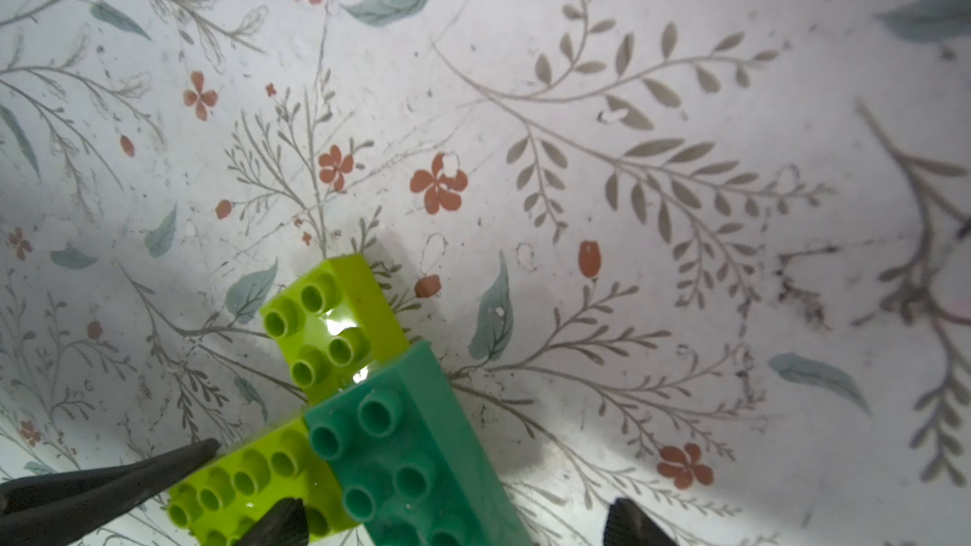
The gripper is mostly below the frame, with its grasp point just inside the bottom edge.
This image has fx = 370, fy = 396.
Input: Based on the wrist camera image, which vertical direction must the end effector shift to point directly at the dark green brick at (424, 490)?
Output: up
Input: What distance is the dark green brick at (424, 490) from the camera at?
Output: roughly 3.3 in
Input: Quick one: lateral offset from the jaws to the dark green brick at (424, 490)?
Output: left: 0.3 in
